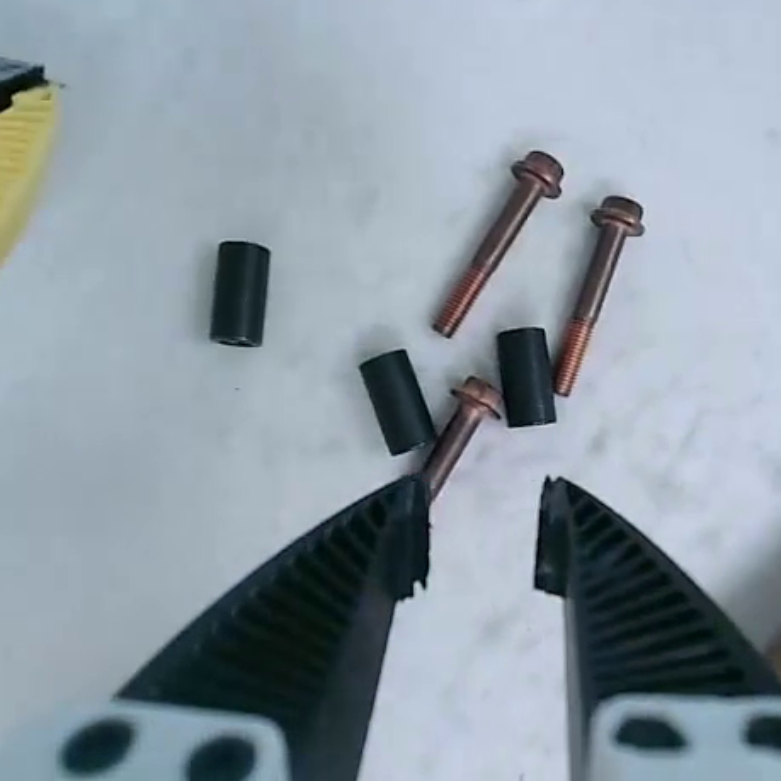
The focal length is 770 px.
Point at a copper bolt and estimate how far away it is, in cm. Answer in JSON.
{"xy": [540, 172], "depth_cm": 26.4}
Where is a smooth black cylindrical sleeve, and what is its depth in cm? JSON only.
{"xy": [521, 347], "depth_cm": 26.1}
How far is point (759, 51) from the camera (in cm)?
29.3
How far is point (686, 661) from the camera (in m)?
0.09
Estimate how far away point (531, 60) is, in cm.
28.3
